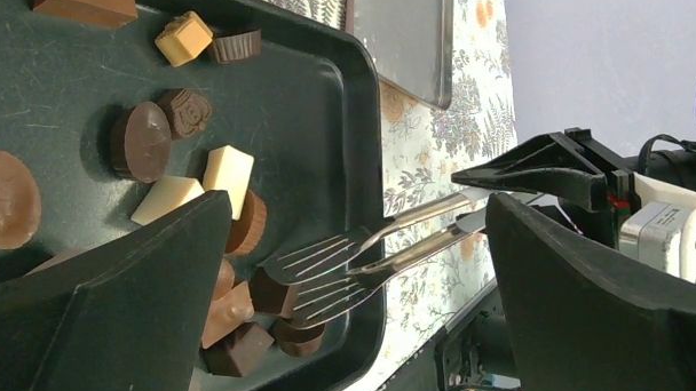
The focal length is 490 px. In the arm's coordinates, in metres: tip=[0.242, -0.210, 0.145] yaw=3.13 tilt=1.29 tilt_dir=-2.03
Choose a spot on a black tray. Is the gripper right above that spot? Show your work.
Black tray: pixel (24, 79)
Going straight down, the gripper lands at: (109, 206)
Error right in the image: about -0.042 m
Error up in the image: about 0.050 m
Image right, in the arm's axes = (cos(yaw), sin(yaw)) = (cos(3.13), sin(3.13)) = (-1.000, 0.012)
Image up, in the arm's axes = (-sin(yaw), cos(yaw)) = (-0.012, -1.000)
Move = error right * image right + error up * image up = -0.042 * (-1.000, 0.012) + 0.050 * (-0.012, -1.000) = (0.041, -0.051) m
Goal = tip + move = (0.242, -0.210) + (0.041, -0.051) = (0.283, -0.261) m
Distance to move = sqrt(0.041^2 + (-0.051)^2) = 0.065 m
Lined up (within 0.02 m)? 0.065 >= 0.02, so no
